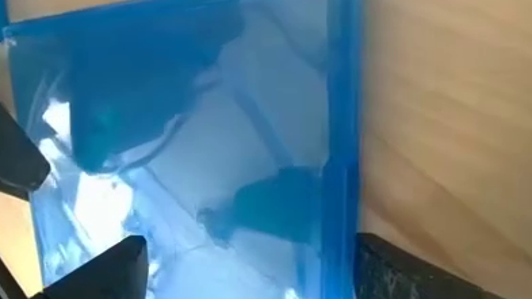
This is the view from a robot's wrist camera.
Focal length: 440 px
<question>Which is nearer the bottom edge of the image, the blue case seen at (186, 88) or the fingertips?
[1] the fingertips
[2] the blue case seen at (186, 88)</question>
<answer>1</answer>
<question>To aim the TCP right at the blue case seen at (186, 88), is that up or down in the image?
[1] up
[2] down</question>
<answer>1</answer>
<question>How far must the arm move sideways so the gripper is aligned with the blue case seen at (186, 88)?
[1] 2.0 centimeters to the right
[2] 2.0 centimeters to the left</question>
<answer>2</answer>
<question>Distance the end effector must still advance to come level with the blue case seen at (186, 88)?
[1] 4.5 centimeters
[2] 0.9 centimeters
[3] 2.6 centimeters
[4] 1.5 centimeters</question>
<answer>1</answer>
